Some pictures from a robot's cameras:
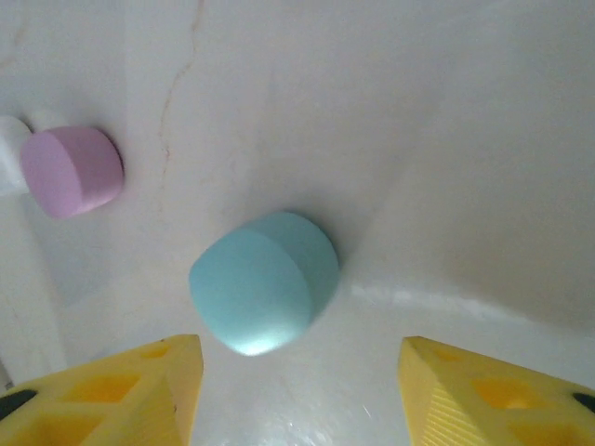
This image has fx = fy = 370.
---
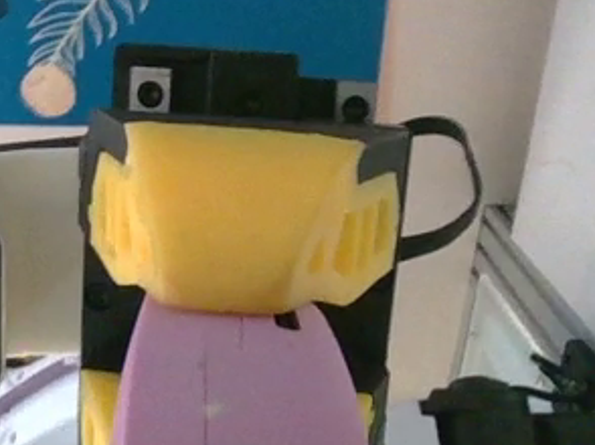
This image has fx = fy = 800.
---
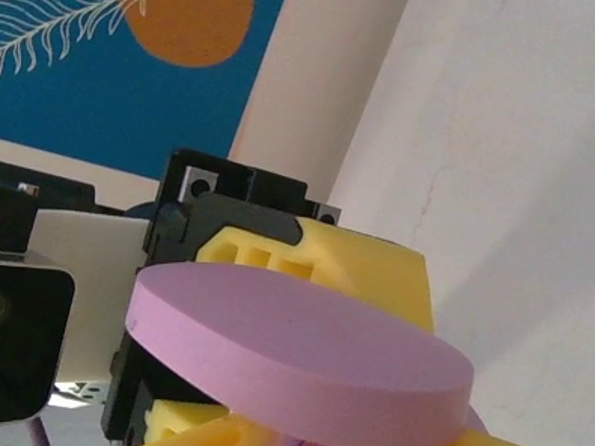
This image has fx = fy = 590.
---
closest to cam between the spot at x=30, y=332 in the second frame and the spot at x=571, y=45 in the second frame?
The spot at x=30, y=332 in the second frame
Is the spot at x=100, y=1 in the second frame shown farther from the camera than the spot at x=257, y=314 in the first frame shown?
Yep
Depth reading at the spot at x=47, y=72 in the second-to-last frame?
About 70.4 cm
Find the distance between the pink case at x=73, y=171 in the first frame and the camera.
About 15.4 cm
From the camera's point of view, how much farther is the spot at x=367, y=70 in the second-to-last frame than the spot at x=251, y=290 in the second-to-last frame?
About 64.4 cm
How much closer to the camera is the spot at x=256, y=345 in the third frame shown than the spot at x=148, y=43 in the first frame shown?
6.4 cm
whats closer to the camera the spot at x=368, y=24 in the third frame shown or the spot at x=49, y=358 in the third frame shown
The spot at x=49, y=358 in the third frame shown
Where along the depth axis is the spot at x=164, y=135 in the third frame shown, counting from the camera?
About 73.7 cm
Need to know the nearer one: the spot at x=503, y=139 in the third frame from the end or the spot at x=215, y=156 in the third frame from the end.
The spot at x=503, y=139 in the third frame from the end
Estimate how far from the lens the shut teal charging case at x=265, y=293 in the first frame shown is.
About 9.9 cm
